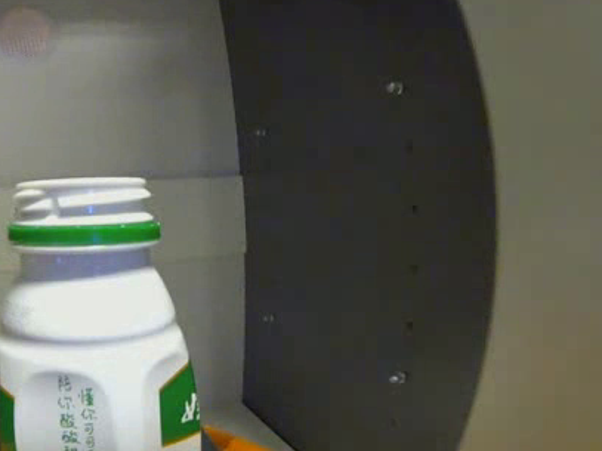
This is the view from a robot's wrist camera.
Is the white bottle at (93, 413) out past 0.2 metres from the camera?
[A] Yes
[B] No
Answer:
B
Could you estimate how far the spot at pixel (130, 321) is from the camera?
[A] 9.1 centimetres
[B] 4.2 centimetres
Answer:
A
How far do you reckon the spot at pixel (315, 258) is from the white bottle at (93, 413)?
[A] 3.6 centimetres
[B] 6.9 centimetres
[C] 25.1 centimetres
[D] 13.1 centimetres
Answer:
C
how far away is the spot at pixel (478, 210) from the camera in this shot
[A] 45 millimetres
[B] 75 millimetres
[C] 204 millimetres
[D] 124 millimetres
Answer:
C
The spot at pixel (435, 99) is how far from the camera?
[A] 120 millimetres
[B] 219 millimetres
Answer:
B
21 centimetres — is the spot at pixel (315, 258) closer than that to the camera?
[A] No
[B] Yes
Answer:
A
